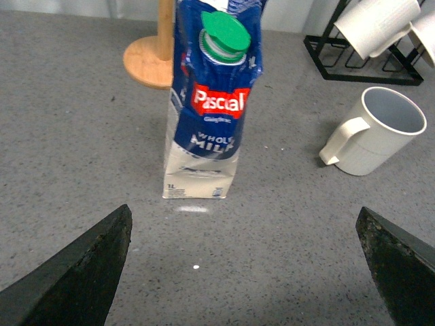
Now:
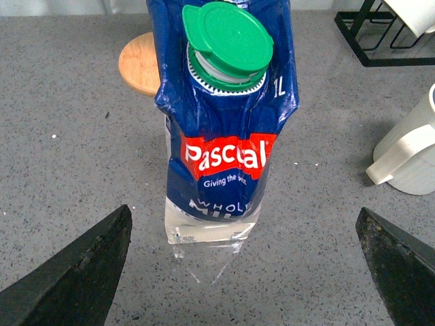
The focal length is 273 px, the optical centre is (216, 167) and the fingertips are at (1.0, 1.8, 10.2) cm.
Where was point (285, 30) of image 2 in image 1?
[257, 31]
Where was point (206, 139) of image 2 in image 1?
[209, 89]
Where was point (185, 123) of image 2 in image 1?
[198, 76]
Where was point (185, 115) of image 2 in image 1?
[199, 71]
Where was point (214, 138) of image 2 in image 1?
[213, 90]
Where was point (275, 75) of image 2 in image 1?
[250, 56]
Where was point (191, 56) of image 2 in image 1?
[203, 40]
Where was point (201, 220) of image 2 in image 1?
[197, 157]
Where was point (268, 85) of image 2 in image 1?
[246, 62]
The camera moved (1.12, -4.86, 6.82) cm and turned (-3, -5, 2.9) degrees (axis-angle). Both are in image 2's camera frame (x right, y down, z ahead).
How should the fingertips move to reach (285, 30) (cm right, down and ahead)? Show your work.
Same point in image 1: (257, 31)
Lens distortion: small, but the point shifts too little to triangulate reliably
Estimated depth: about 10.3 cm
Right of the camera = (x - centre x) * depth / focal length = (285 - 216) * 10.3 / 273 = 2.6 cm
Down from the camera = (y - centre y) * depth / focal length = (30 - 167) * 10.3 / 273 = -5.2 cm
From the fingertips = (right, down, depth) - fingertips = (2.6, -5.2, 10.3) - (1.0, 1.8, 10.2) = (1.6, -7.0, 0.1) cm
Between the fingers? no
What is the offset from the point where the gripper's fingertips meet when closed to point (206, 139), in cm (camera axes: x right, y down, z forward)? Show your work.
Same point in image 1: (209, 89)
Lens distortion: small
With the camera's turn undone = (209, 89) rotated by (3, 5, -2.9) degrees = (229, 73)
Parallax in y = 73 - 139 = -66 px
Pixels from centre = 73 - 167 = -94 px
Depth = (focal length * move down - pixels from centre * move ahead) / parallax = (273 * (-4.86) - (-94) * 6.82) / (-66) = (-1326.78 - (-641.08)) / (-66) = -685.7 / (-66) = 10.4 cm
Right of the camera = (x - centre x) * depth / focal length = (206 - 216) * 10.4 / 273 = -0.4 cm
Down from the camera = (y - centre y) * depth / focal length = (139 - 167) * 10.4 / 273 = -1.1 cm
From the fingertips = (right, down, depth) - fingertips = (-0.4, -1.1, 10.4) - (1.0, 1.8, 10.2) = (-1.4, -2.9, 0.2) cm
Between the fingers? no
